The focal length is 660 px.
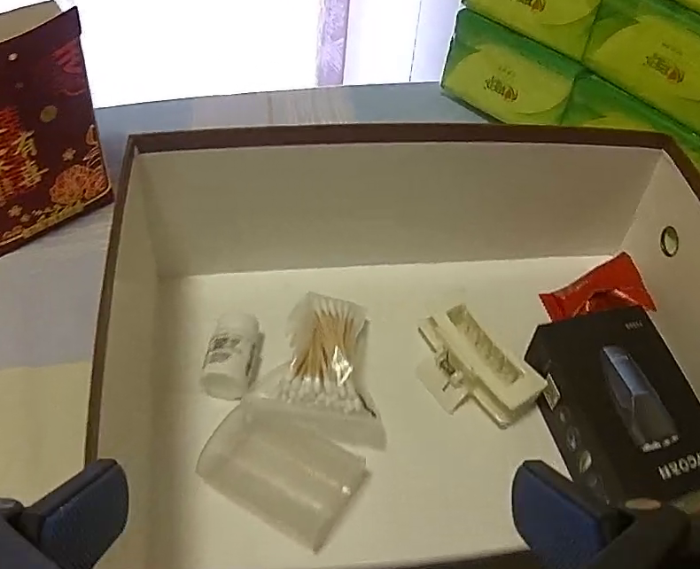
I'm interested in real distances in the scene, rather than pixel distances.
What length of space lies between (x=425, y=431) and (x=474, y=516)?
0.191 feet

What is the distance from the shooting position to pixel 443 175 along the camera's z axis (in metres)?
0.399

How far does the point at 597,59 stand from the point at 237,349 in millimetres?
362

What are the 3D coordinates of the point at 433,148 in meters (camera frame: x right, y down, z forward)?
(0.049, -0.080, 0.382)

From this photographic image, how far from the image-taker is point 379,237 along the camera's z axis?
433mm

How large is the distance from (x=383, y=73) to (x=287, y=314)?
3.453ft

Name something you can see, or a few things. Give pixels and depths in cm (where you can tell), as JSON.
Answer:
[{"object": "small white bottle", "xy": [231, 354], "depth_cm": 36.4}, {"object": "clear plastic cup", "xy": [284, 478]}, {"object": "dark red gift bag", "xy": [17, 154], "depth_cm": 38.1}, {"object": "red packet", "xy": [597, 292], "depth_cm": 40.9}, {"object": "black FLYCO box", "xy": [633, 420], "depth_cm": 33.2}, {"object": "cream hair clip", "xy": [473, 362], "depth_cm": 37.3}]

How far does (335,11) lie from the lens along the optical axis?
1367 mm

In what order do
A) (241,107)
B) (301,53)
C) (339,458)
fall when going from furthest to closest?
(301,53)
(241,107)
(339,458)

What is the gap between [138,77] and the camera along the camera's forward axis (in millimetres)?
1392

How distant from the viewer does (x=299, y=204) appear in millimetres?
401

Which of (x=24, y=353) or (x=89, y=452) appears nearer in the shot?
(x=89, y=452)

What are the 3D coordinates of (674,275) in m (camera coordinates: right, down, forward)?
(0.216, -0.008, 0.403)

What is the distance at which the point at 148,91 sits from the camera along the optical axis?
1.426 m

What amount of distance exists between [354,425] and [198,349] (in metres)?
0.110

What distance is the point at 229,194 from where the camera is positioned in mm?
387

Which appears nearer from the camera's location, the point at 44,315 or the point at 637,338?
the point at 637,338

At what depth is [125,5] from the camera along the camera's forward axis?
1.251m
